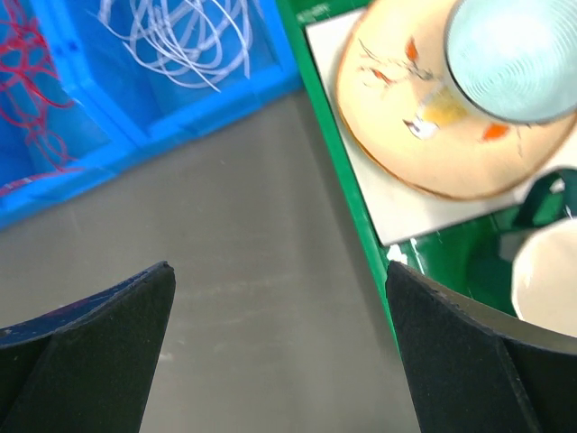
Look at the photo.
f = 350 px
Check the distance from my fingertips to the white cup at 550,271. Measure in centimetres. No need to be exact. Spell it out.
Seventeen centimetres.
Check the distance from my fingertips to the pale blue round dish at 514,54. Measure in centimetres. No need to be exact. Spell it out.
Twenty-five centimetres.
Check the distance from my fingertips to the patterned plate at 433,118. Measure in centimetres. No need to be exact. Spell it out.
Twenty-three centimetres.
